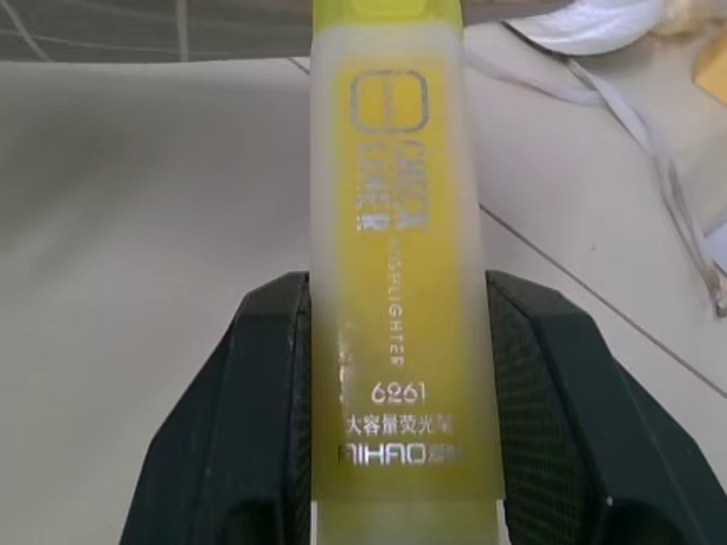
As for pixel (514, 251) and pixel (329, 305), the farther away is pixel (514, 251).
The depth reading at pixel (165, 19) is 123 mm.
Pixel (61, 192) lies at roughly 204 mm from the camera.
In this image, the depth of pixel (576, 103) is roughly 337 mm.
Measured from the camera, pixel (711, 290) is 298 mm away.
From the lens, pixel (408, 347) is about 85 mm away.
